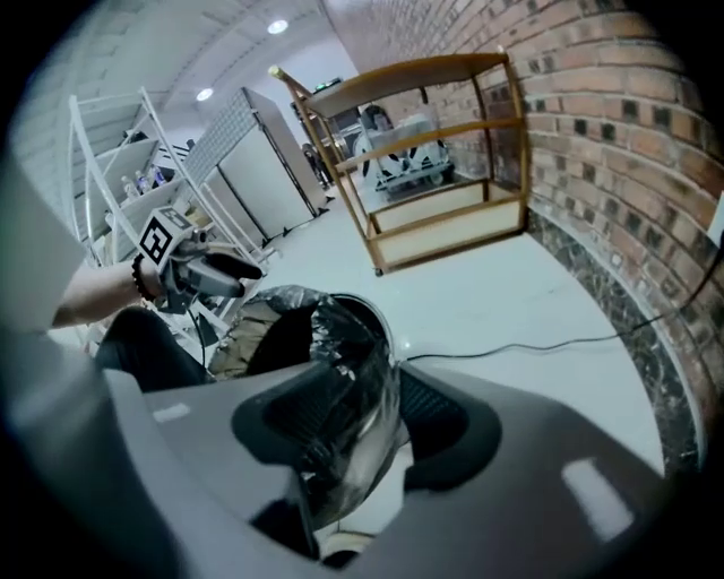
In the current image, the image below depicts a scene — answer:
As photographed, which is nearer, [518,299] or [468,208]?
[518,299]

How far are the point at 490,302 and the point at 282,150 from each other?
2324mm

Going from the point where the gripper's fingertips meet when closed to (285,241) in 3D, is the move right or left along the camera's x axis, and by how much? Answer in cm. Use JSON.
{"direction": "left", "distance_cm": 94.0}

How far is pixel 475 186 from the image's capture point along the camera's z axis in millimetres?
696

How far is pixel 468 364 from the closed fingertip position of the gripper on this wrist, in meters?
0.401

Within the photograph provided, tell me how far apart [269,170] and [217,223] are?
107.6 cm

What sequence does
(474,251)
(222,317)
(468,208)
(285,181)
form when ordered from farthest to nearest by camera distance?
1. (285,181)
2. (222,317)
3. (474,251)
4. (468,208)

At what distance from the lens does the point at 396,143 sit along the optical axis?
0.408m

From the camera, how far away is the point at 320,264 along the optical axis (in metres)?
1.070

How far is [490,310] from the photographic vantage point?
0.432m

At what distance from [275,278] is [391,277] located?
0.954 meters

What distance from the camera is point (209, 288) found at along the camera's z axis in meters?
0.193

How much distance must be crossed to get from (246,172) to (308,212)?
3.207 ft

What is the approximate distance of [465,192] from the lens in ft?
2.383

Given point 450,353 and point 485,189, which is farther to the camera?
point 485,189

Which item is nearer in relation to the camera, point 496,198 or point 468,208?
point 468,208

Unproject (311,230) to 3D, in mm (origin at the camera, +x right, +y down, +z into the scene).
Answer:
(-573, -559, 1763)

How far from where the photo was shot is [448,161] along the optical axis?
1111 mm

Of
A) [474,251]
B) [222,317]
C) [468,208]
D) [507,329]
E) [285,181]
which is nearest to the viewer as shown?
[507,329]

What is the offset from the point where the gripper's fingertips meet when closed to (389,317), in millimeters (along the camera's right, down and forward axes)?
(94, 69, 464)

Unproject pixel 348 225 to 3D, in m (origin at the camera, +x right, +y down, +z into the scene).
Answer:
(-0.129, -0.468, 1.378)

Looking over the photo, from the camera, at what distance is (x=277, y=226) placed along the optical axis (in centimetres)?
218.8

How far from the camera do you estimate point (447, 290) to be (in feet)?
1.808

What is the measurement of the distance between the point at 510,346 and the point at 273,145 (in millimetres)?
2442

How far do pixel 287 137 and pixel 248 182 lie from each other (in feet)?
2.593

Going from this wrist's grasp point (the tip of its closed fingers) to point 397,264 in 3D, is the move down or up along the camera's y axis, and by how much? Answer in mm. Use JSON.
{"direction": "up", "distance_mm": 125}

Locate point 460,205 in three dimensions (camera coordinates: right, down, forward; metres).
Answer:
(0.501, -0.397, 0.773)
